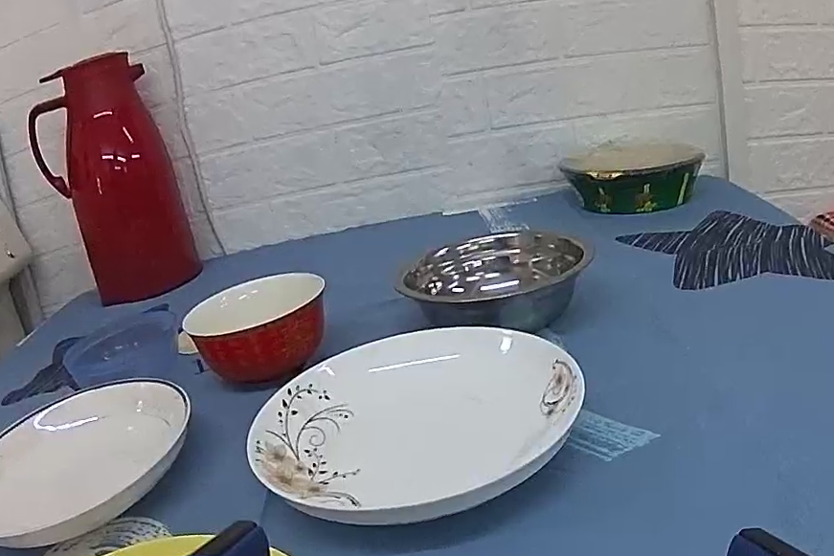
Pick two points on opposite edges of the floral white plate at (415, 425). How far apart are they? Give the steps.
True span ≈ 17.5 cm
Edges: (249, 462), (583, 391)
Apparent span = √((583 − 249)² + (462 − 391)²) = 341 px
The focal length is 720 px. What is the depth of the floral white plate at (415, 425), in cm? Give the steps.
Distance from the camera = focal length × true span ÷ apparent span = 720 × 17.5 ÷ 341 = 37.0 cm
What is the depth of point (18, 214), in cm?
81.2
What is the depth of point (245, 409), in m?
0.459
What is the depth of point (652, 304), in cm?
51.8
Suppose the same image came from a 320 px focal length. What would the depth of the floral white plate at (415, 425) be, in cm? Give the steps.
Distance from the camera = focal length × true span ÷ apparent span = 320 × 17.5 ÷ 341 = 16.4 cm
